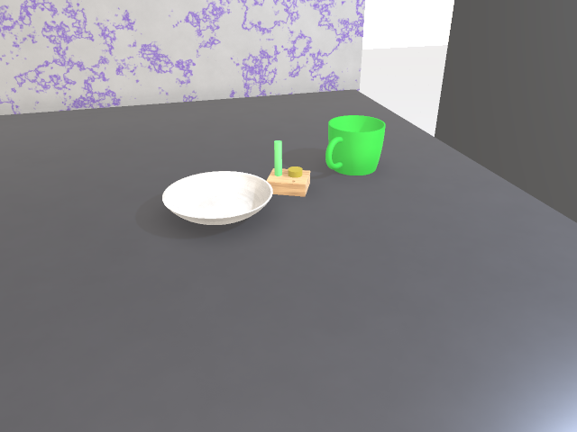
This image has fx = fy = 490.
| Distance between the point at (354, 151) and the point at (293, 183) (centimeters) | 12.2 |
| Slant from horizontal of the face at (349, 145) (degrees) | 87 |
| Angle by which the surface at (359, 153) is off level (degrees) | 84 |
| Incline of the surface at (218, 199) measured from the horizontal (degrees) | 2 |
